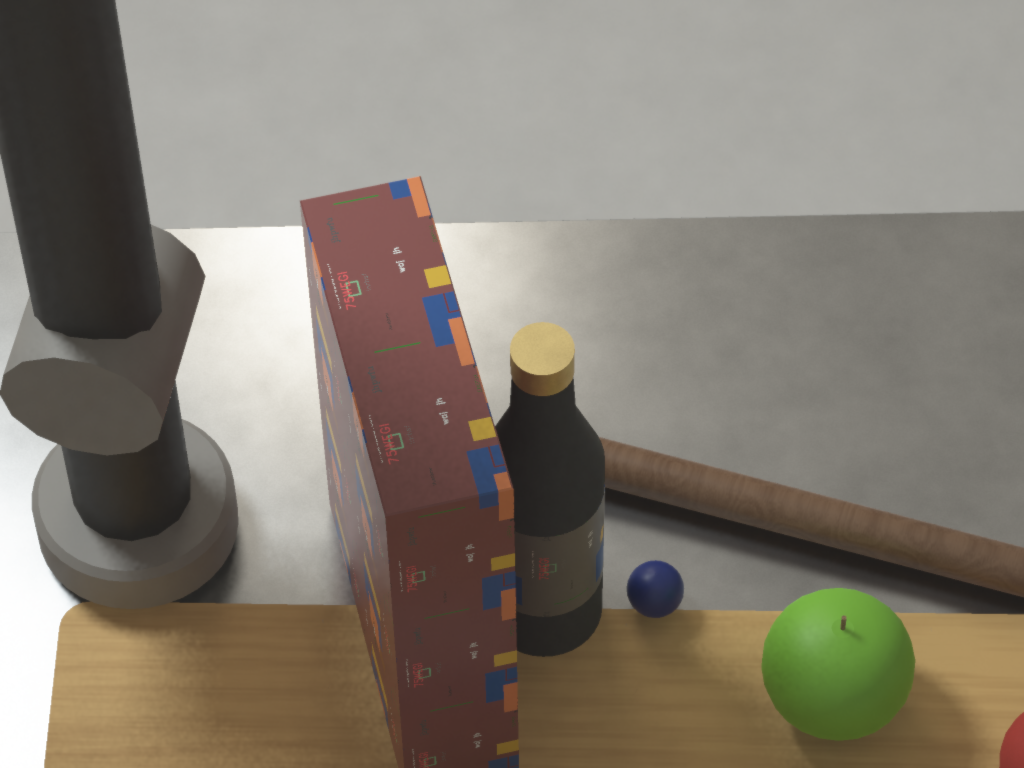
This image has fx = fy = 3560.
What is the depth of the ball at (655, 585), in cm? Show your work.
True size ≈ 2.9 cm
Endpoints: (655, 560), (655, 617)
Size in pixels = 617 − 560 = 57 px
Distance from the camera = focal length × true size / size in pixels = 3560 × 2.9 / 57 = 181.1 cm
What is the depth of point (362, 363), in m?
1.604
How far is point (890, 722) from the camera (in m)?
1.796
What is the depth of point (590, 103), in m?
2.933
